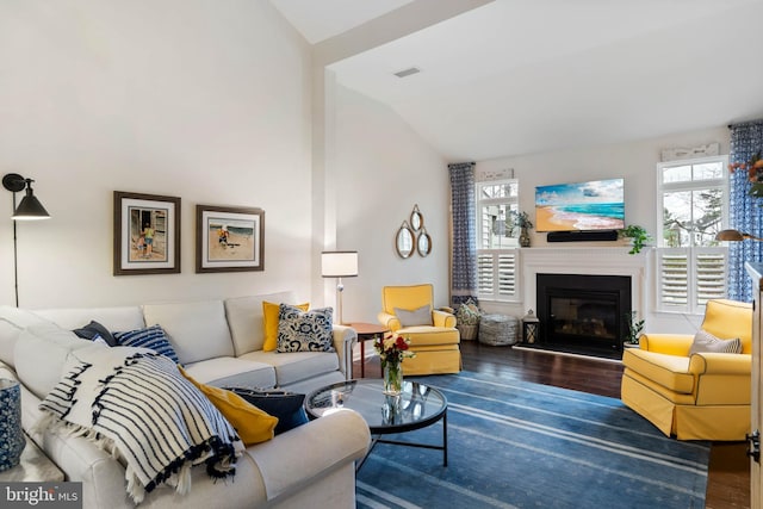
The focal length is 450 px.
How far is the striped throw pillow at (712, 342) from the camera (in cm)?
337.0
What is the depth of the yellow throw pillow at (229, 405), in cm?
156.8
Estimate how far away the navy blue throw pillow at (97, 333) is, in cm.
288.9
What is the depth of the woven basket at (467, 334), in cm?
665.6
